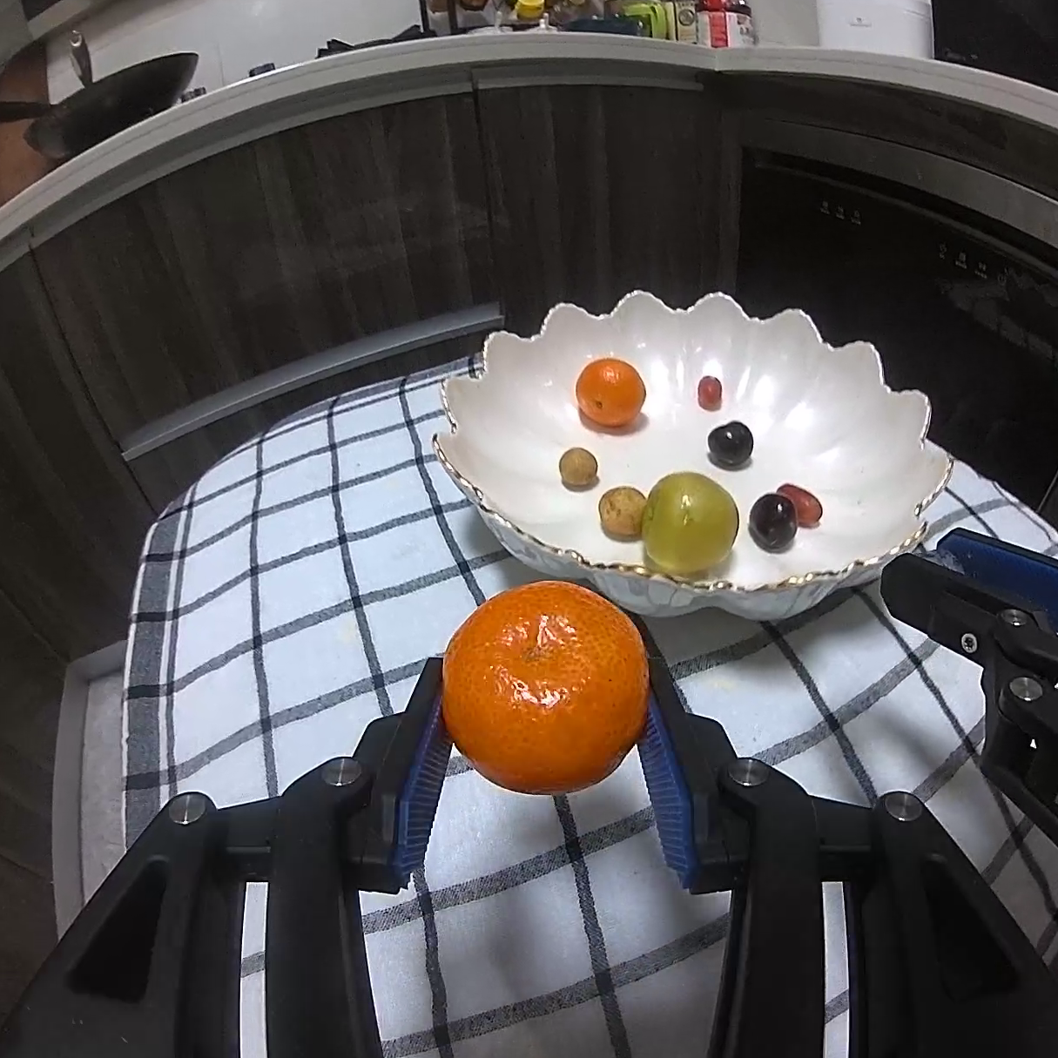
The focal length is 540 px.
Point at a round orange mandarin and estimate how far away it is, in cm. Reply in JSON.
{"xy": [543, 697], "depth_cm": 9.3}
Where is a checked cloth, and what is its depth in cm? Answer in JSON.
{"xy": [270, 571], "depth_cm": 29.1}
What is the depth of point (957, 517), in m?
0.267
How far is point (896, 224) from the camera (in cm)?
45.9
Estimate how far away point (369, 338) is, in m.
0.664
